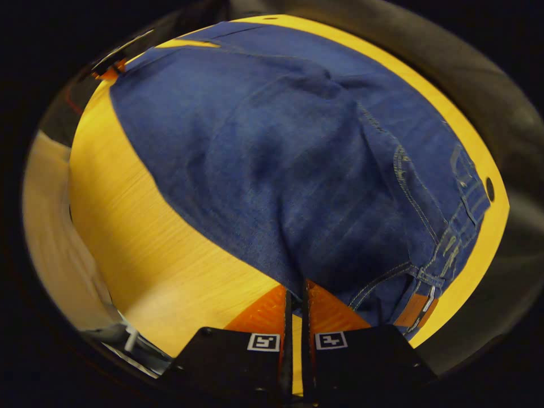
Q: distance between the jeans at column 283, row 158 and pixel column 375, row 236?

Best guess: 10.1 centimeters.

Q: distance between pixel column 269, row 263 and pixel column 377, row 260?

Best guess: 8.5 centimeters.

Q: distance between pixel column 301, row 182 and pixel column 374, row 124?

Best guess: 10.1 centimeters.

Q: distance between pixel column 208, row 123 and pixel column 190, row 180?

Best guess: 6.2 centimeters.

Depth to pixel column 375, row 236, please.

It's roughly 12.3 centimeters from the lens.

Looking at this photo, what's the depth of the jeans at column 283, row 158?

Roughly 13.7 centimeters from the viewpoint.

